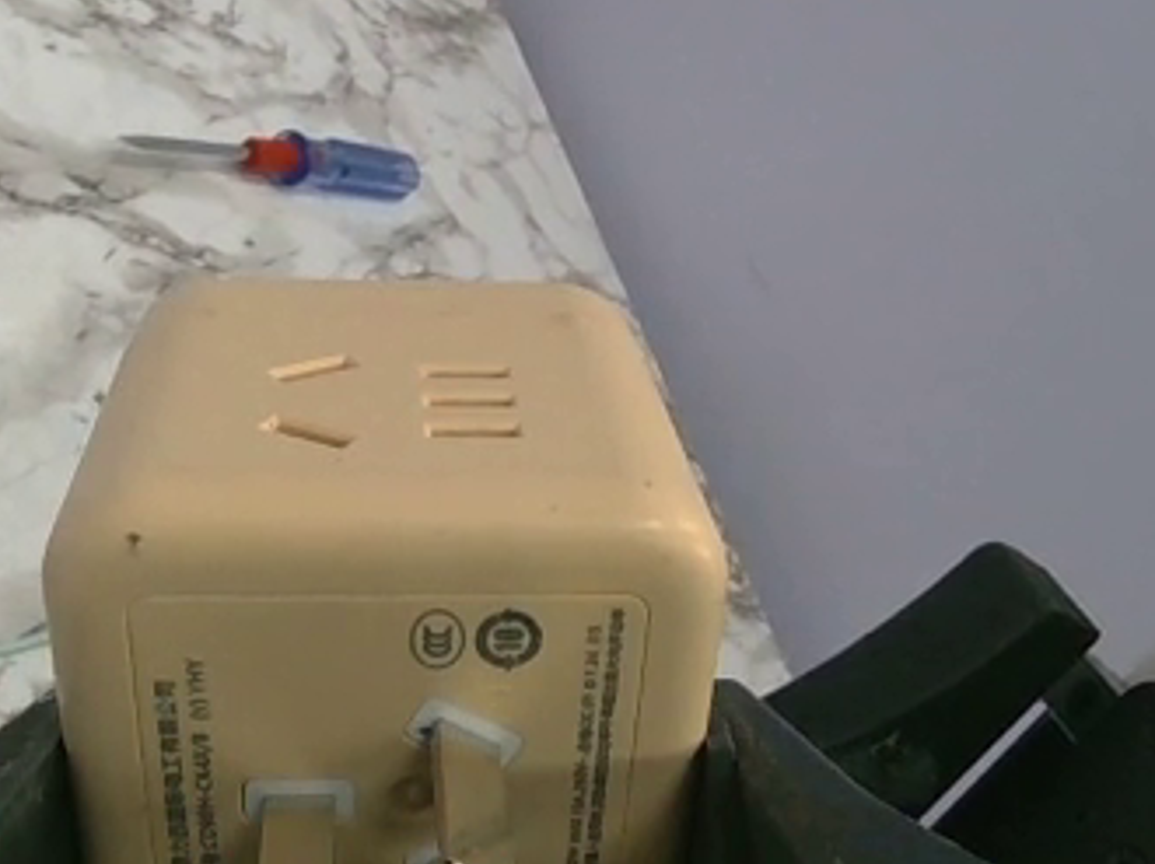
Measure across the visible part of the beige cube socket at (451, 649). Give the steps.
Physical size ≈ 5.5 cm
Edge pixels: (53, 644), (714, 653)
Size in pixels = √((714 - 53)² + (653 - 644)²) = 661 px
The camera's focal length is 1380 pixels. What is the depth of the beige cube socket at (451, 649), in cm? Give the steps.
Depth = focal length · physical size / size in pixels = 1380 · 5.5 / 661 = 11.5 cm
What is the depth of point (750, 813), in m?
0.11
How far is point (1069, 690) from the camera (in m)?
0.19
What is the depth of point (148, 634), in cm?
10.9
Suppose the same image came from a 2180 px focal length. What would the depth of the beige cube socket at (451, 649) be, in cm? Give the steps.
Depth = focal length · physical size / size in pixels = 2180 · 5.5 / 661 = 18.1 cm
